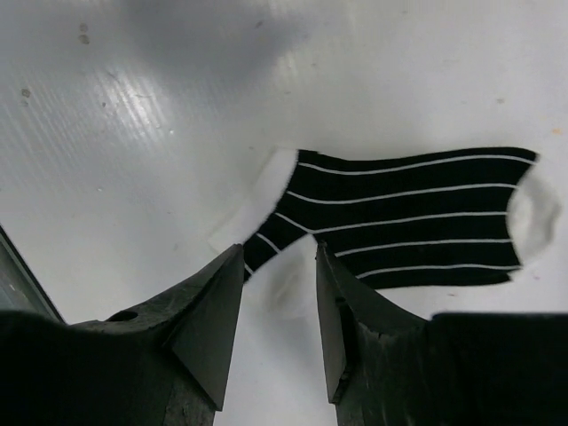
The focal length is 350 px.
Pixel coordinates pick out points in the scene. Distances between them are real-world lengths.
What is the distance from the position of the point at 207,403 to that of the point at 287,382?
151 mm

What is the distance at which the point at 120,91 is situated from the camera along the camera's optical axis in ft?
0.567

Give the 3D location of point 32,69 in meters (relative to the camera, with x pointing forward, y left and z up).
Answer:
(0.165, 0.124, 0.068)

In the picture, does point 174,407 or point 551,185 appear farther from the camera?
point 551,185

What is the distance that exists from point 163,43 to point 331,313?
6.02 inches

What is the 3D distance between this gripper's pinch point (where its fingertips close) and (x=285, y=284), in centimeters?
6.7

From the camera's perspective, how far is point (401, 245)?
0.684 feet

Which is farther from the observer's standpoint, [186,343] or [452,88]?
[452,88]

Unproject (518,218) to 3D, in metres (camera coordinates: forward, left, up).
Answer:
(0.209, -0.137, -0.004)

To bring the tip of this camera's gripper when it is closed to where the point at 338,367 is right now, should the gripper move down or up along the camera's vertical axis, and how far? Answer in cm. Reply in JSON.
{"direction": "down", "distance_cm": 1.8}

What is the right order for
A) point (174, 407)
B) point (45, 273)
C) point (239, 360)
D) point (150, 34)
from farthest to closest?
1. point (239, 360)
2. point (45, 273)
3. point (150, 34)
4. point (174, 407)

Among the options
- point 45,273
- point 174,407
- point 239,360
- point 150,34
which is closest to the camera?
point 174,407

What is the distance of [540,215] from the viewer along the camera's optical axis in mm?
202

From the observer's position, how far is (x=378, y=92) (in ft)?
0.622

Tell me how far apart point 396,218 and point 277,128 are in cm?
8.6

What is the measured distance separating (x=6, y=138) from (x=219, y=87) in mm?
109

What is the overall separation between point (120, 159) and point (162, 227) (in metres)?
0.042

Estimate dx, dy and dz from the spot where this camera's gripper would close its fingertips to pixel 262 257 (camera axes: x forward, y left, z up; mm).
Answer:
(50, 11, -8)

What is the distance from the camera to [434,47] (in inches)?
7.39

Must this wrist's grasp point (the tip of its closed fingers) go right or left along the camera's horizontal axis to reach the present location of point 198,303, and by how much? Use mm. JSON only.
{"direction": "left", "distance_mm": 18}

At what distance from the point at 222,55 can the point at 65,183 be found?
0.105m

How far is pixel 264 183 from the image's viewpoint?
19.2cm

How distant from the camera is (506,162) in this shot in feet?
0.653

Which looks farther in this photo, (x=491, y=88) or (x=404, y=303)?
(x=404, y=303)

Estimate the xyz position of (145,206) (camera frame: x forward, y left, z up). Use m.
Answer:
(0.188, 0.079, 0.003)

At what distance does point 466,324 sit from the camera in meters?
0.034

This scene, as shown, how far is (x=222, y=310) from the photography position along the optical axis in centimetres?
10.9
